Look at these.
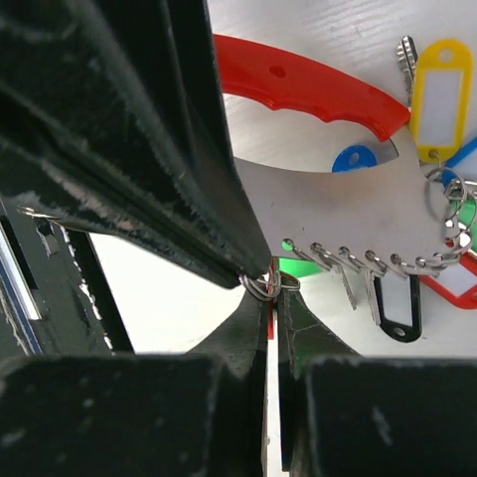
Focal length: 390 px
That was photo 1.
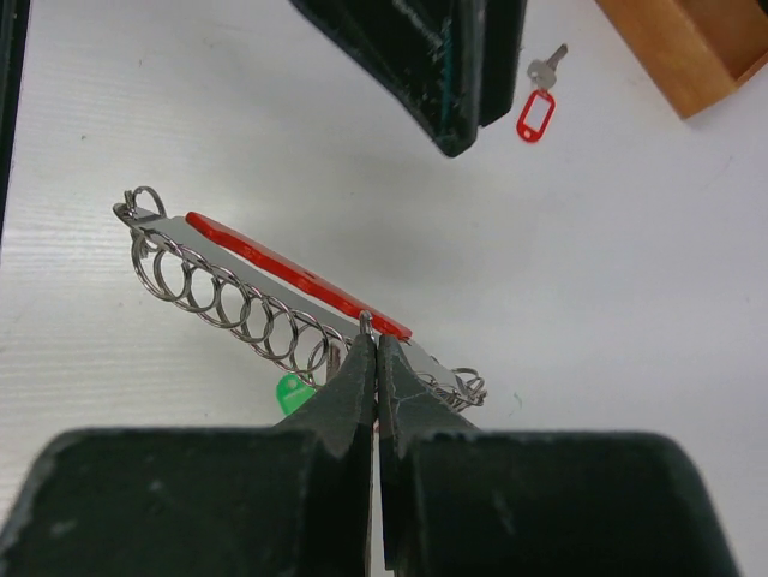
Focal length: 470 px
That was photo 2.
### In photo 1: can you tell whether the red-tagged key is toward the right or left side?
right

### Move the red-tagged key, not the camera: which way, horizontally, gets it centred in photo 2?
left

